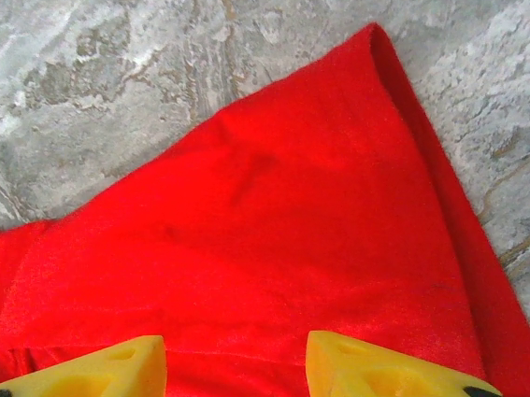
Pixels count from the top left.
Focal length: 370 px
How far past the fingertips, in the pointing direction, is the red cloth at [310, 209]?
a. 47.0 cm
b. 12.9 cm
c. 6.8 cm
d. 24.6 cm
c. 6.8 cm
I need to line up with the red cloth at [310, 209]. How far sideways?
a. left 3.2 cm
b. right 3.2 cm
b. right 3.2 cm
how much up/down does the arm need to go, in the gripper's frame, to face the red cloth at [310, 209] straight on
up 0.9 cm
